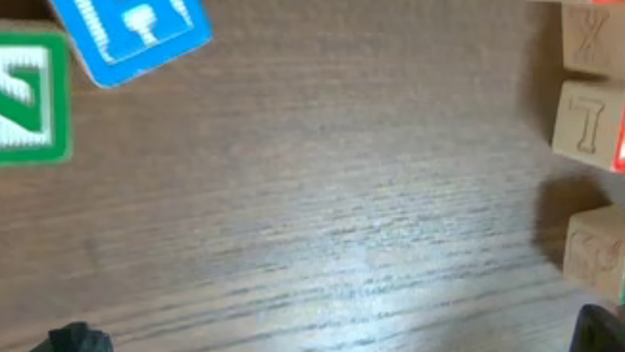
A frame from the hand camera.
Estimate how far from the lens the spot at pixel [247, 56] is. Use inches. Approx. 7.5 inches
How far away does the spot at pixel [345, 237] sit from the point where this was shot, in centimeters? Approx. 22.6 centimeters
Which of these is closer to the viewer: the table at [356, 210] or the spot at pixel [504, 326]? The table at [356, 210]
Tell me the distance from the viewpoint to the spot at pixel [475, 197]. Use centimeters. Approx. 24.9 centimeters
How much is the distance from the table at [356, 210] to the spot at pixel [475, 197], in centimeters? Approx. 5.5 centimeters
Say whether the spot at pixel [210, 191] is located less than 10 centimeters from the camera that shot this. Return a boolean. False
